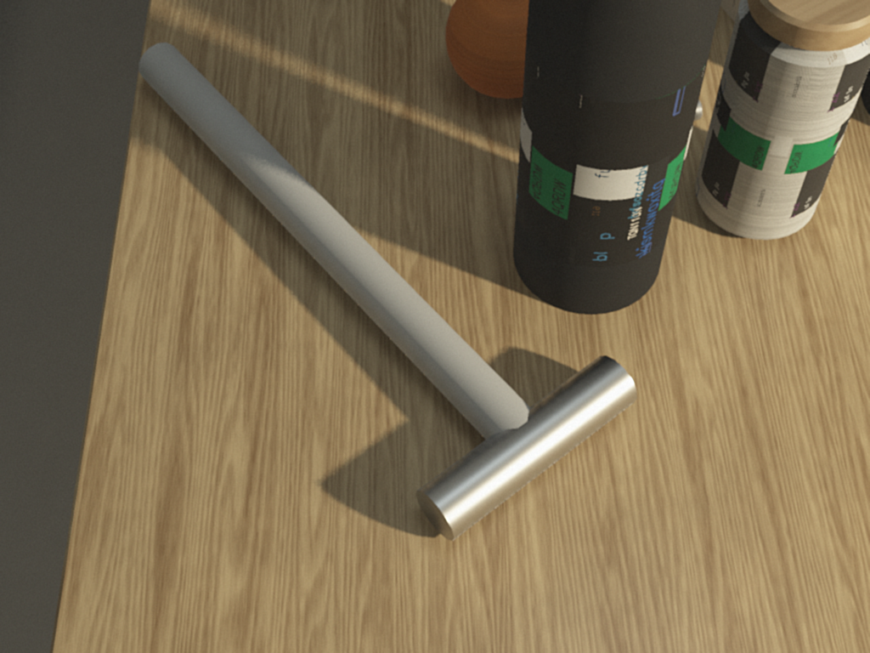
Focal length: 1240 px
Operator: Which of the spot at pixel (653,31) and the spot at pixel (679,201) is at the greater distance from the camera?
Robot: the spot at pixel (679,201)
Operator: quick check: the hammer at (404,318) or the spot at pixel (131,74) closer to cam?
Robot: the hammer at (404,318)
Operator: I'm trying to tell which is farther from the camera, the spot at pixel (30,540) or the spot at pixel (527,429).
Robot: the spot at pixel (30,540)
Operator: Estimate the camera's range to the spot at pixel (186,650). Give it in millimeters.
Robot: 525 millimeters
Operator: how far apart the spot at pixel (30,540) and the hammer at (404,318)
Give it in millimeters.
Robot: 1025 millimeters
